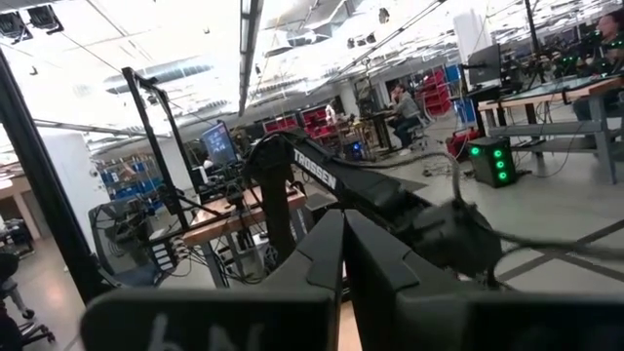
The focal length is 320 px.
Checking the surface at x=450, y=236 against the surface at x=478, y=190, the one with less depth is the surface at x=450, y=236.
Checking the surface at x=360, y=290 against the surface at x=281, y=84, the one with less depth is the surface at x=360, y=290.
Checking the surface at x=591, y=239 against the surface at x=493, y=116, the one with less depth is the surface at x=591, y=239.
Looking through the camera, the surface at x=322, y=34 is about 5.22 m away.
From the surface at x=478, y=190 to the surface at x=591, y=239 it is 1.35 m.
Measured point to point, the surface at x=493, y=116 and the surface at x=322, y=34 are 3.05 m apart.
